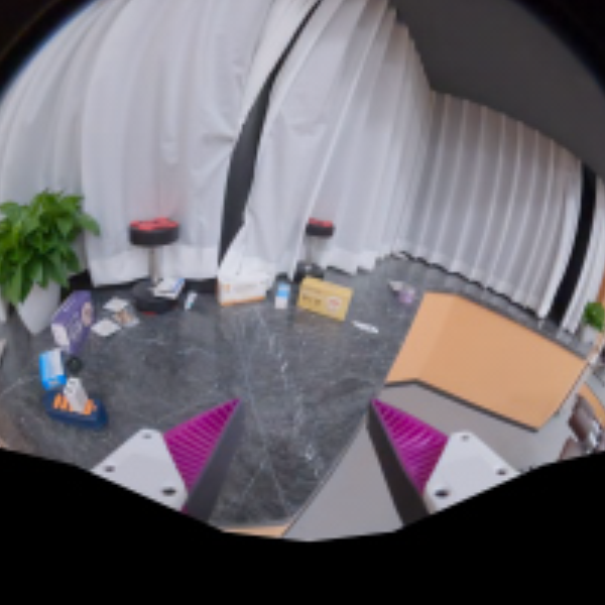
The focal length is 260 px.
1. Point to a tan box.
x=328, y=300
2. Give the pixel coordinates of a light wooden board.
x=485, y=358
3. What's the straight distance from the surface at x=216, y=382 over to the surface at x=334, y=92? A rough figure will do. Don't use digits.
Ninety-five centimetres.
